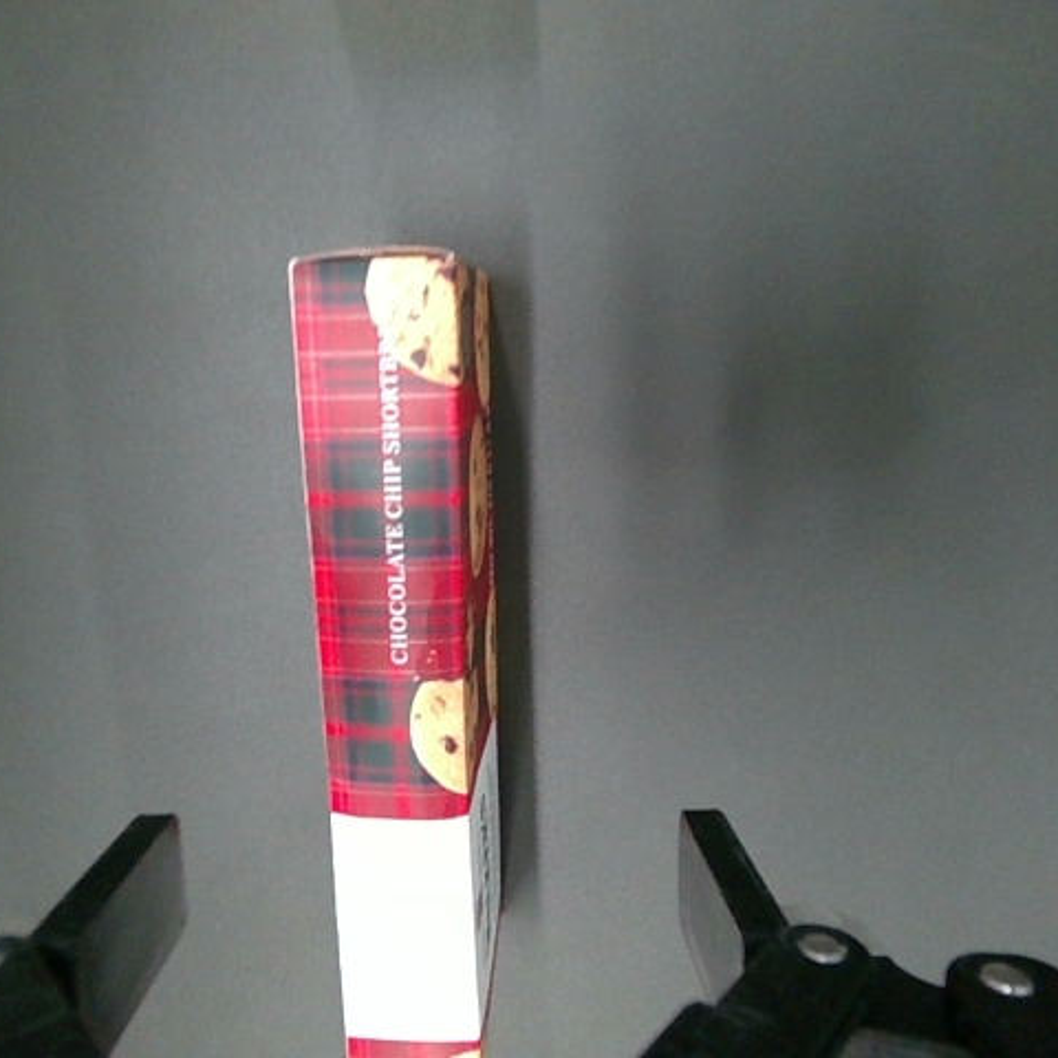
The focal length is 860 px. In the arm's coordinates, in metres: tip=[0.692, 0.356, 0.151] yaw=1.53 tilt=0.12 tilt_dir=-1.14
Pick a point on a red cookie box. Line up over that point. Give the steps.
Red cookie box: pixel (397, 532)
Where the gripper would land: (465, 688)
Offset right in the picture ~ -0.016 m
Offset up in the picture ~ 0.042 m
Picture right, in the arm's axes = (cos(yaw), sin(yaw)) = (cos(1.53), sin(1.53)) = (0.041, 0.999)
Picture up, in the arm's axes = (-sin(yaw), cos(yaw)) = (-0.999, 0.041)
Move = offset right * picture right + offset up * picture up = -0.016 * (0.041, 0.999) + 0.042 * (-0.999, 0.041) = (-0.043, -0.014) m
Target = tip + move = (0.692, 0.356) + (-0.043, -0.014) = (0.649, 0.342) m
Length of the move = sqrt((-0.043)**2 + (-0.014)**2) = 0.045 m
Lined up before moving (within 0.02 m)? 0.045 >= 0.02, so no
